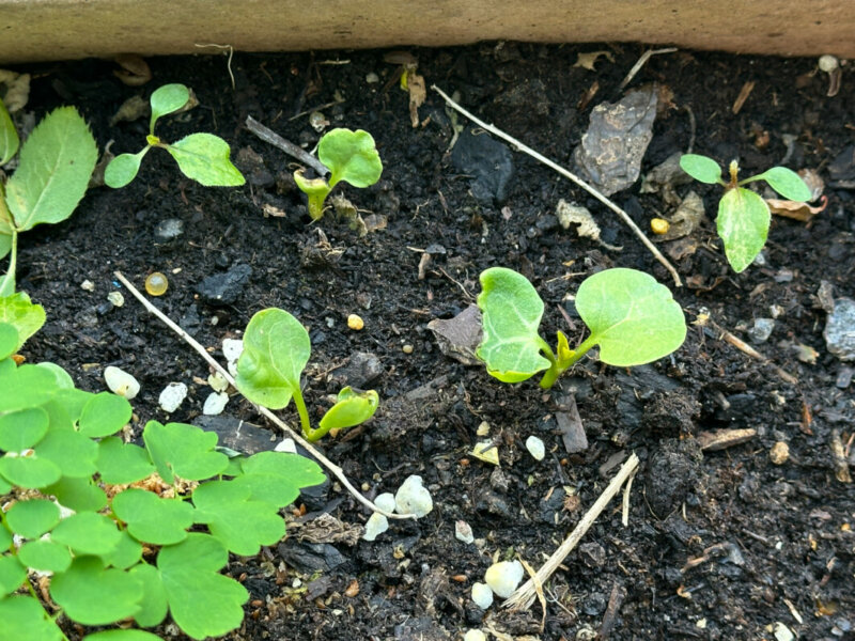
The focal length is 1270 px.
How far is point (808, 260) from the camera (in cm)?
19.3
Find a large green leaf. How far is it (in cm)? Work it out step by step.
Location: (510, 326)
Edges: (502, 267), (517, 381)
Apparent span = √((517 - 502)² + (381 - 267)²) = 115 px
True span ≈ 1.5 cm
Distance from the camera = focal length × true span / apparent span = 1270 × 1.5 / 115 = 16.6 cm
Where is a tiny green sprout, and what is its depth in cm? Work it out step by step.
Location: (602, 308)
Edges: (482, 329), (683, 316)
Apparent span = √((683 - 482)² + (329 - 316)²) = 201 px
True span ≈ 2.7 cm
Distance from the camera = focal length × true span / apparent span = 1270 × 2.7 / 201 = 17.1 cm
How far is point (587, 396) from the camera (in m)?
0.177
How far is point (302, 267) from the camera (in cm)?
18.2
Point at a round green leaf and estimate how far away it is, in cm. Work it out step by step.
Location: (630, 316)
Edges: (579, 285), (679, 346)
Apparent span = √((679 - 579)² + (346 - 285)²) = 117 px
True span ≈ 1.6 cm
Distance from the camera = focal length × true span / apparent span = 1270 × 1.6 / 117 = 17.4 cm
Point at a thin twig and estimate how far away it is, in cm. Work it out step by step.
Location: (259, 408)
Edges: (113, 274), (415, 517)
Apparent span = √((415 - 113)² + (517 - 274)²) = 388 px
True span ≈ 5.3 cm
Distance from the camera = focal length × true span / apparent span = 1270 × 5.3 / 388 = 17.3 cm
